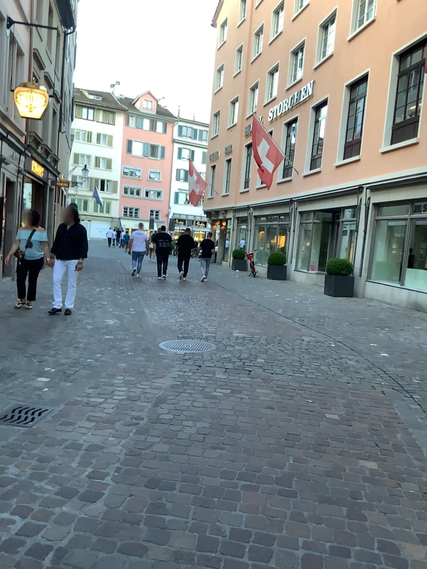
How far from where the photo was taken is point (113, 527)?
204 centimetres

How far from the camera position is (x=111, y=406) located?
11.4 feet

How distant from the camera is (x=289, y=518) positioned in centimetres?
220

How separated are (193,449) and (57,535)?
41.1 inches

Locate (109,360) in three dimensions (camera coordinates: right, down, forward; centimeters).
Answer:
(-103, 81, 471)

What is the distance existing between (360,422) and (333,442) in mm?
535

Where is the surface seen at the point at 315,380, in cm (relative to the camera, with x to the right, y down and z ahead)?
(100, 99, 461)

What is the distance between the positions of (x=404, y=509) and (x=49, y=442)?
199cm

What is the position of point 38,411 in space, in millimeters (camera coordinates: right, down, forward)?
(-1203, 915, 3266)

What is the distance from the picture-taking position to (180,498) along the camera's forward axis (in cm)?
230

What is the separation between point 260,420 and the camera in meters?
3.43

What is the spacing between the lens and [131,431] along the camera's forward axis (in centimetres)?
305

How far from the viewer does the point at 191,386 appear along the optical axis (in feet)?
13.4

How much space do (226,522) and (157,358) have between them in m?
2.90

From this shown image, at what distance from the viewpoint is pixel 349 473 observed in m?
2.72

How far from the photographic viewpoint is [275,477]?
2.58m
